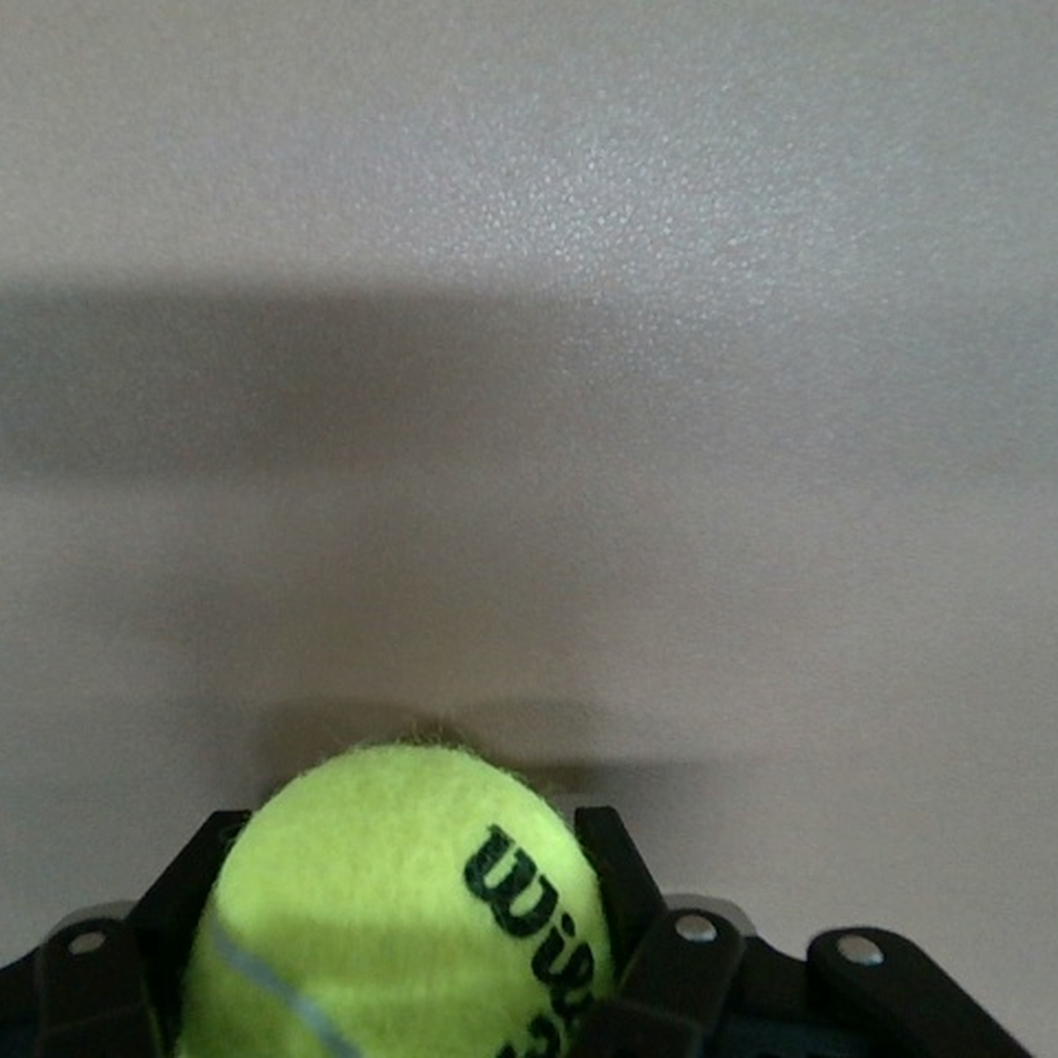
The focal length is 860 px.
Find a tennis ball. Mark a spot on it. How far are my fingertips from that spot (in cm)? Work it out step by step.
Where the fingertips would meet: pixel (413, 843), depth ≈ 16.4 cm
Tennis ball: pixel (404, 909), depth ≈ 10.9 cm
Forward = object depth - fingertip depth = 10.9 - 16.4 = -5.5 cm
Right of the fingertips ≈ 0.2 cm
Down from the fingertips ≈ -1.2 cm
Straight-line distance = sqrt(forward^2 + right^2 + down^2) = sqrt((-5.5)^2 + 0.2^2 + (-1.2)^2) = 5.6 cm
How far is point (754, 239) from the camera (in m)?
0.13
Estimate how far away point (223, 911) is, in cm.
11.4
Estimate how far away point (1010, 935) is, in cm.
16.2
